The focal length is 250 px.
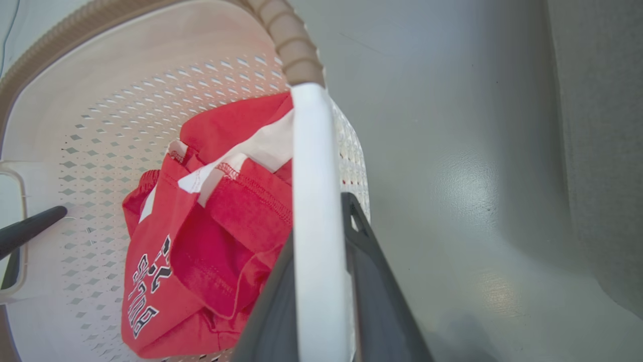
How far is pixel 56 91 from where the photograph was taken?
15.6cm

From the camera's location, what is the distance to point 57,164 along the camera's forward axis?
0.189 meters

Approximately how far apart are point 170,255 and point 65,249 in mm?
147

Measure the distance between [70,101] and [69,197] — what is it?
0.086 m

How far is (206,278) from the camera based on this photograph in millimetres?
136

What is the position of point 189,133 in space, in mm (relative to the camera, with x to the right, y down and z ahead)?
(-101, -36, 189)

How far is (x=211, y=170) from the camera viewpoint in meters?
0.134

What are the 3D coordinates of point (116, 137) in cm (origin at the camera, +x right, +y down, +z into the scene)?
(-17.6, -3.7, 20.7)

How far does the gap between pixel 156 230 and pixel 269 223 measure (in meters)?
0.092

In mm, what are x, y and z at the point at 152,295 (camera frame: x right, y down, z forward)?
(-102, 69, 146)

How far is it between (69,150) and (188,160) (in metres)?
0.108

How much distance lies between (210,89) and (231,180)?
0.085 m

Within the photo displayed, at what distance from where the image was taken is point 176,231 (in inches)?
5.47

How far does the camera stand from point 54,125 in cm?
17.4

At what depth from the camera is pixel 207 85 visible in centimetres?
17.4

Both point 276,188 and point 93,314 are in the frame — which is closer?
point 276,188

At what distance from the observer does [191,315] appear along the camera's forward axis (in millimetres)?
138

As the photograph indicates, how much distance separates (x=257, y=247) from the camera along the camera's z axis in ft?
0.427

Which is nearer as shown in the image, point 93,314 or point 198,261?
point 198,261

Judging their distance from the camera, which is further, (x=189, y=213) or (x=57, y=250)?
(x=57, y=250)

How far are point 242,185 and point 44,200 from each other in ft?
0.622
